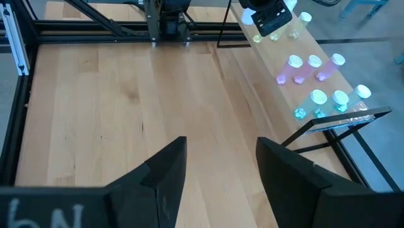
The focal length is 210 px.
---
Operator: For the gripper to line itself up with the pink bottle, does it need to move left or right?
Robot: right
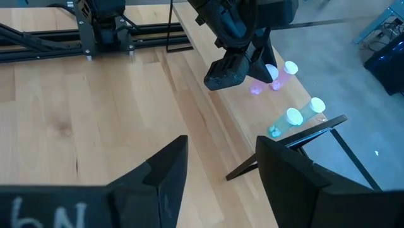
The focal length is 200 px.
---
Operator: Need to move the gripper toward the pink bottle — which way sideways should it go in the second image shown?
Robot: right
